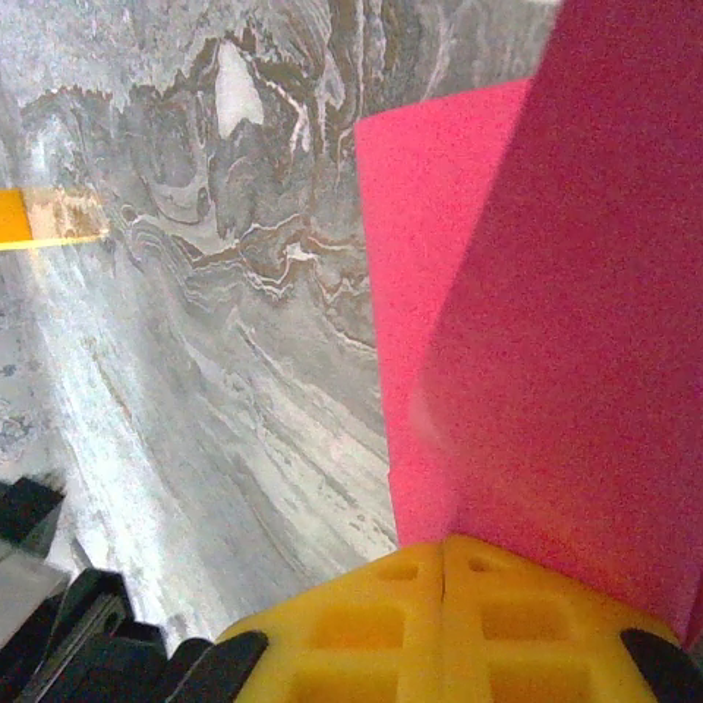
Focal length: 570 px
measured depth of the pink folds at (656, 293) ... 6 centimeters
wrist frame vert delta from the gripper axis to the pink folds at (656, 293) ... up by 5 centimeters
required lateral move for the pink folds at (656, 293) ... right
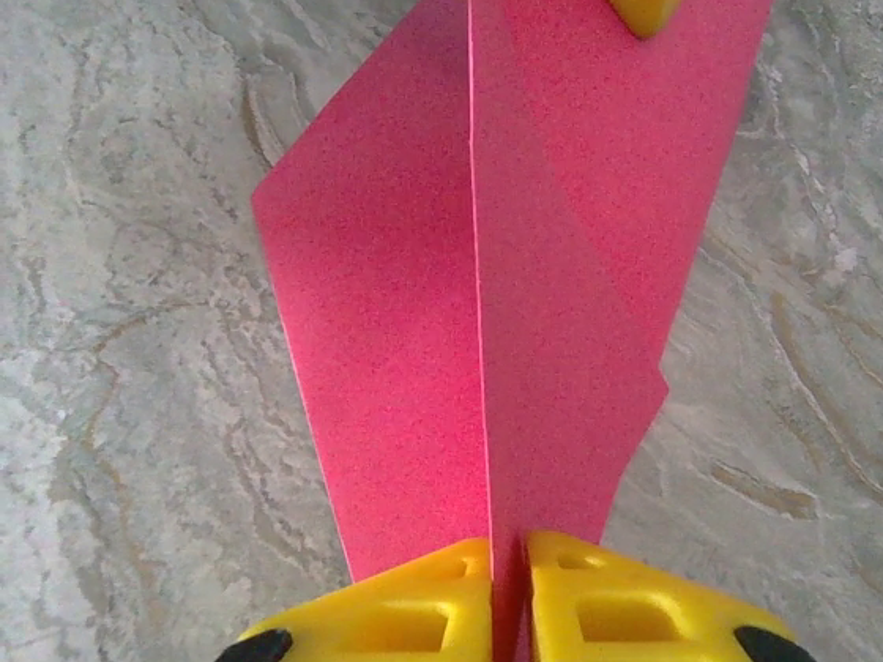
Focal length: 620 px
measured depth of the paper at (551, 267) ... 12 centimeters
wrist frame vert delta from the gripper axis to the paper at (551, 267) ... up by 3 centimeters
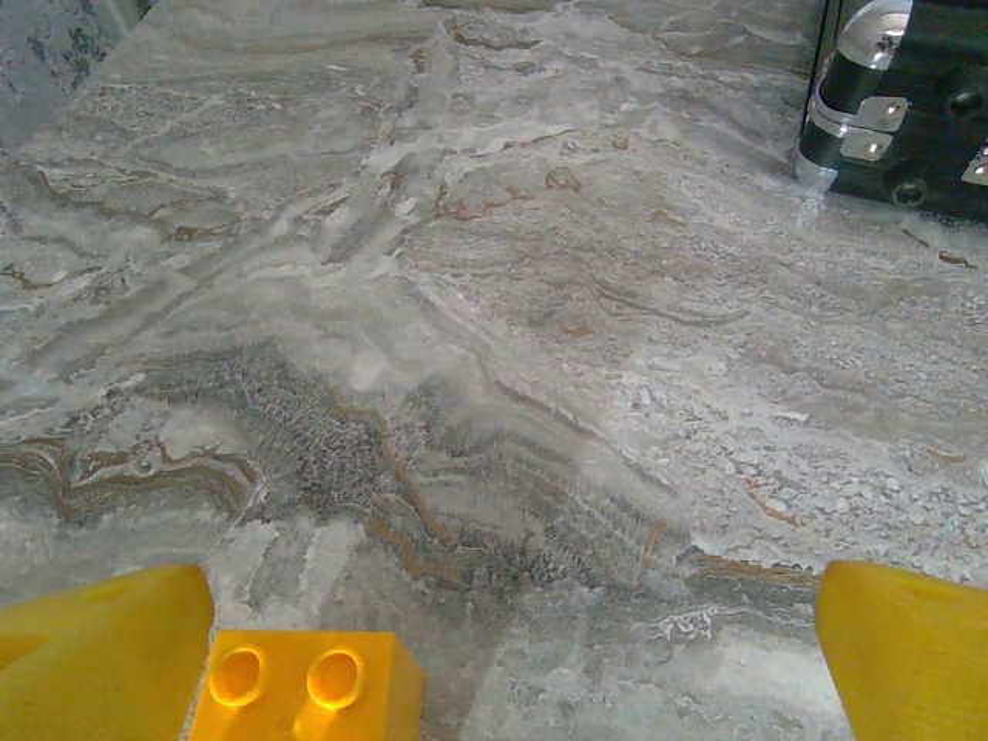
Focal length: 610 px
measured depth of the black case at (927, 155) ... 20 centimeters
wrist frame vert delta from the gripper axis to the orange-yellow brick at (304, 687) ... down by 2 centimeters
